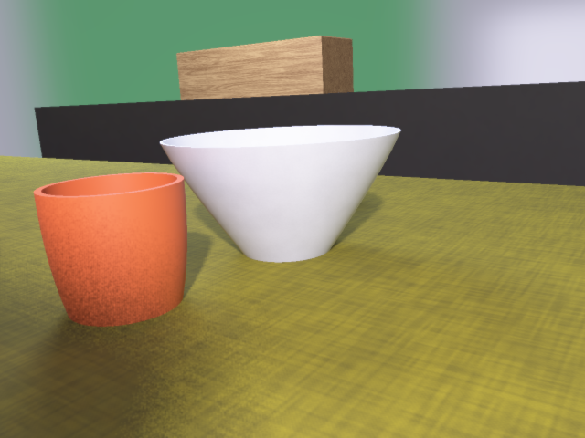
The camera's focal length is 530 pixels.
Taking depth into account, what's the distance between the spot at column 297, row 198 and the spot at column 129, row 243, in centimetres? 10.2 cm
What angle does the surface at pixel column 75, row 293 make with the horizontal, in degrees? 81 deg
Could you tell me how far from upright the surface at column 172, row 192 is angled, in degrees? 0 deg
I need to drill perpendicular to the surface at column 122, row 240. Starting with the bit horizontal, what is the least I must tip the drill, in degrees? 3 deg
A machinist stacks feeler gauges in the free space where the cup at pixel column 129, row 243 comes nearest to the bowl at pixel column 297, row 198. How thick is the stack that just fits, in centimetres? 1.4 cm
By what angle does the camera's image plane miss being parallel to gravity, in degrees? 13 deg
